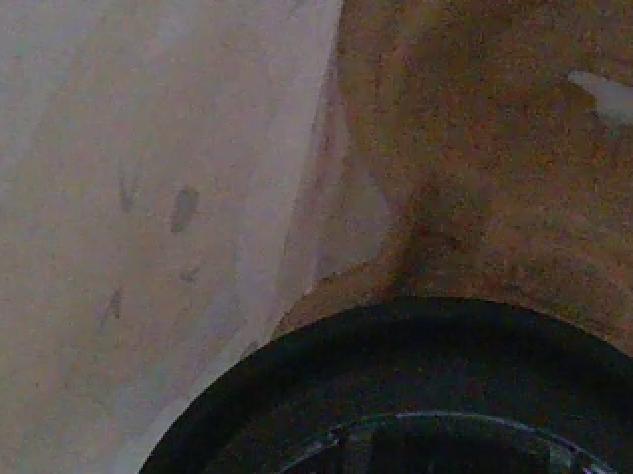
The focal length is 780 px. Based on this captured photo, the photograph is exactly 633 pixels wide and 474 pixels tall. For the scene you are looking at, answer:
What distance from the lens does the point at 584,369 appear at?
0.086m

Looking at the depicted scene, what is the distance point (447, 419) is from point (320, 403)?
0.55 inches

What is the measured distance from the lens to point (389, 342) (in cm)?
9.0

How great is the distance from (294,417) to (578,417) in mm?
31

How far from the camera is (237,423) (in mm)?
92

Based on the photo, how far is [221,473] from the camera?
0.084m

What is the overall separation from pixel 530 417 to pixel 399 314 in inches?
0.78

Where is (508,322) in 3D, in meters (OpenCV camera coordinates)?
(0.022, 0.010, 0.088)

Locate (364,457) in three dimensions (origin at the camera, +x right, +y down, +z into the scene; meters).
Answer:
(0.005, 0.024, 0.082)

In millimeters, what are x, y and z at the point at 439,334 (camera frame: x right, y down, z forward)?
(14, 11, 89)

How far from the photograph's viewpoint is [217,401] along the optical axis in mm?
93

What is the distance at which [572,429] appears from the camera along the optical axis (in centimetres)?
7.8

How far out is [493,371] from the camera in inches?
3.22

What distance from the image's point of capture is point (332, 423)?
83 millimetres

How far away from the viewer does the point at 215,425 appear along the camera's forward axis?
0.093 meters
